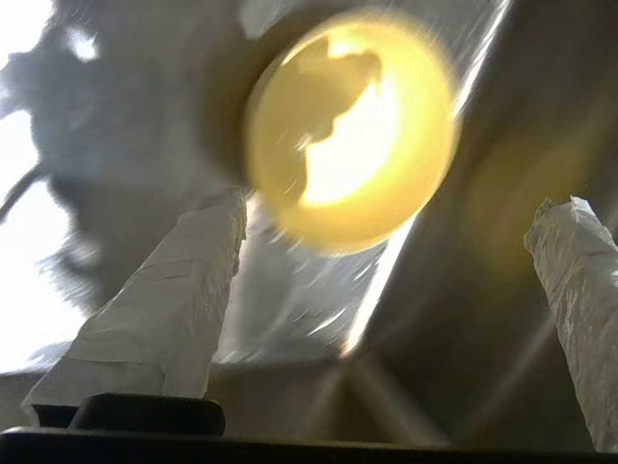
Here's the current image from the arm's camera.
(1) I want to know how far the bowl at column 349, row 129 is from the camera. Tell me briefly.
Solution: Maybe 0.243 m.
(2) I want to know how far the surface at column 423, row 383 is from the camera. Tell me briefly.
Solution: Maybe 0.296 m.
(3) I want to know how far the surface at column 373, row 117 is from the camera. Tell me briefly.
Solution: Maybe 0.244 m.
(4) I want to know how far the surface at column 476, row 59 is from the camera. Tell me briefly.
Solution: Maybe 0.263 m.
